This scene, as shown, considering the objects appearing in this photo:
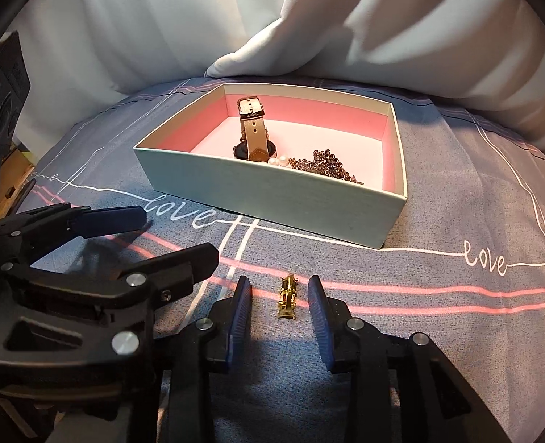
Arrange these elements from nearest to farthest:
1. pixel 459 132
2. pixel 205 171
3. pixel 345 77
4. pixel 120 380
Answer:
pixel 120 380
pixel 205 171
pixel 459 132
pixel 345 77

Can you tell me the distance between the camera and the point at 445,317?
0.294 feet

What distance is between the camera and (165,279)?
7.5cm

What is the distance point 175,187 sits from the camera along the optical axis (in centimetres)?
16.7

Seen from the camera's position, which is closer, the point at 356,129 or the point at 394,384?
the point at 394,384

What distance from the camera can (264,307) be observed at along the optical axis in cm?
11.6

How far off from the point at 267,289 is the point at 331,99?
0.195 m

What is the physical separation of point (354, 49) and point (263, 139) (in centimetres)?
21.8

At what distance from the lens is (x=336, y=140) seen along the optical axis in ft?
0.700

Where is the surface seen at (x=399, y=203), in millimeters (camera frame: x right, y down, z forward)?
(64, -9, 101)

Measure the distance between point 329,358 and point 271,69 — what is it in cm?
40.4

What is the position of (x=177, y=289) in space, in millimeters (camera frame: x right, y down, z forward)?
(-36, 25, 77)

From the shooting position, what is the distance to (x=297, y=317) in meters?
0.110

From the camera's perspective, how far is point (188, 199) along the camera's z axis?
0.174m

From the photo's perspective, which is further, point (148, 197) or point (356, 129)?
point (356, 129)

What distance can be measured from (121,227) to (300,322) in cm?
13.5

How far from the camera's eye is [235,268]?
0.440 ft

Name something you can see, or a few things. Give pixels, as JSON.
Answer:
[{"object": "small gold ring", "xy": [287, 297]}]
